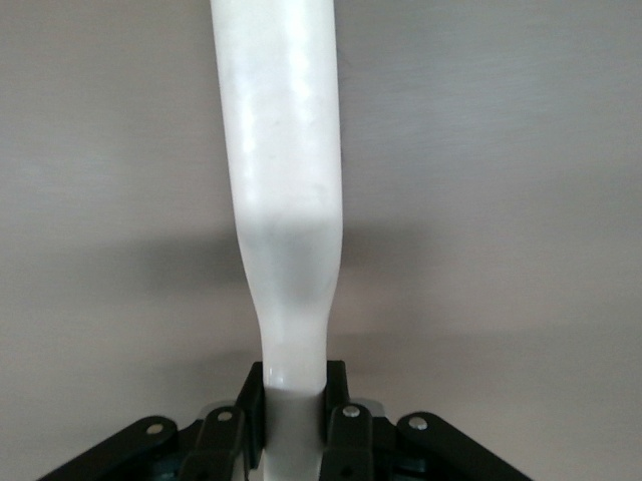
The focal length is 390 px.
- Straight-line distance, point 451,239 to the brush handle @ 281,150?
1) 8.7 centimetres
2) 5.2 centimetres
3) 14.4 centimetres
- 1
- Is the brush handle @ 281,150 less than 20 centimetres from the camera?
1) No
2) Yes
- 2
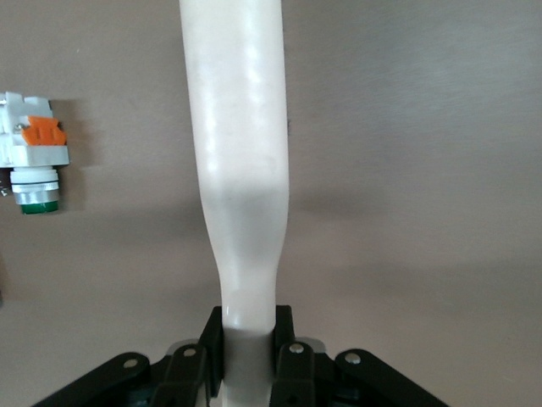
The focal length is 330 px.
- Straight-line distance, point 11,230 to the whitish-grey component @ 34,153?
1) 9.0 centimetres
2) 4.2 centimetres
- 1
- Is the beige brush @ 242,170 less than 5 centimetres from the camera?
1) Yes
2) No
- 2
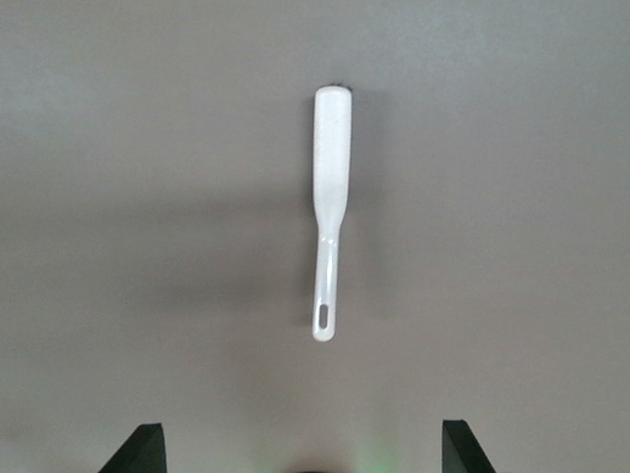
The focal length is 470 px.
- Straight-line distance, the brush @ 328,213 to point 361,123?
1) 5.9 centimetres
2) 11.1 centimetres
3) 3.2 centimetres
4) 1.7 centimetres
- 2
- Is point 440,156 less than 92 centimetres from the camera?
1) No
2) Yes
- 2
